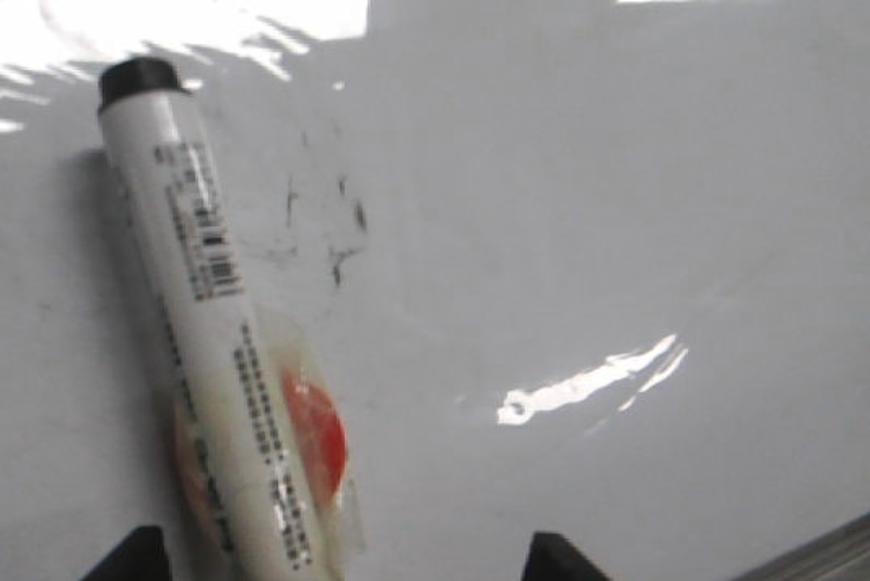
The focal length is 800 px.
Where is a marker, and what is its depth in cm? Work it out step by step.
Location: (236, 394)
Opposite edges: (183, 435), (293, 406)
Size in pixels = √((293 - 183)² + (435 - 406)²) = 114 px
Actual size ≈ 1.9 cm
Distance from the camera = focal length · actual size / size in pixels = 800 · 1.9 / 114 = 13.3 cm
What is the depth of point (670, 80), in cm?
20.6
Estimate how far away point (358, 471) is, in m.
0.160
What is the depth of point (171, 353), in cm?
12.8
